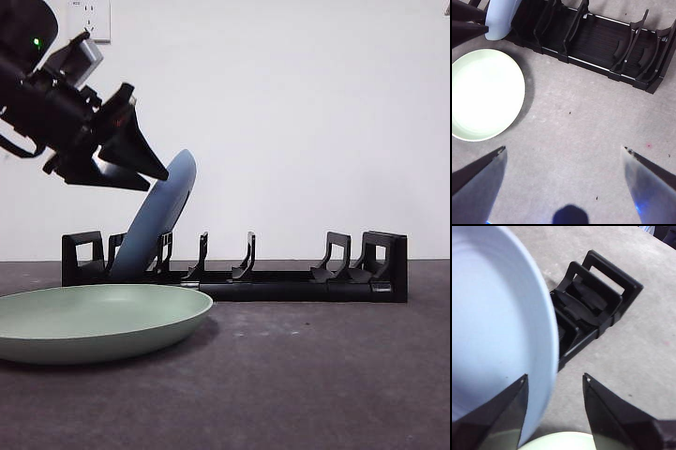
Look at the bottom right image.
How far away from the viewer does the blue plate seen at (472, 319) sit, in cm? Close to 19.0 cm.
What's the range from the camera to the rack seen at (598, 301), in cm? Maybe 37.1 cm.
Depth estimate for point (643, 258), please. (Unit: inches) It's 24.3 in away.
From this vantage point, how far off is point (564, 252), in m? I'd estimate 0.515 m.
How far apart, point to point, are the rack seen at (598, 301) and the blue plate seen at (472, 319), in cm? Around 23.6 cm.
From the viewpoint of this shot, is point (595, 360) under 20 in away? yes
